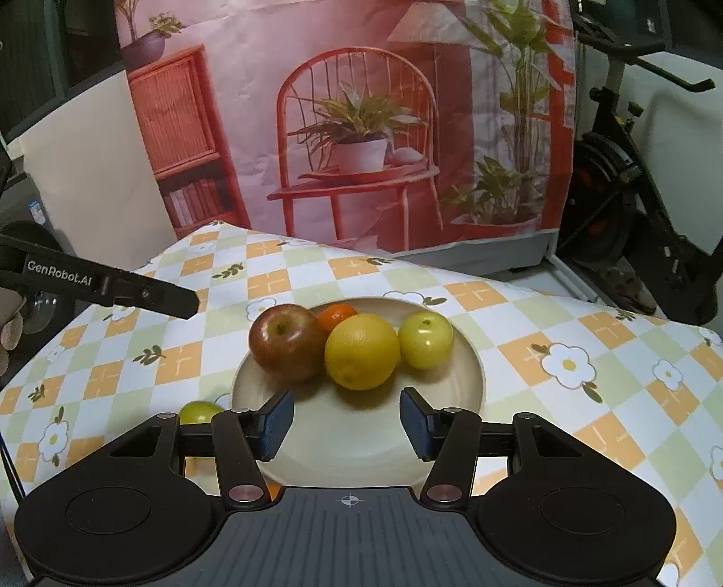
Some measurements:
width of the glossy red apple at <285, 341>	6 centimetres
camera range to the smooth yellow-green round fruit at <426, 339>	26 centimetres
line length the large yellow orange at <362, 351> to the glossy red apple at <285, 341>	6 centimetres
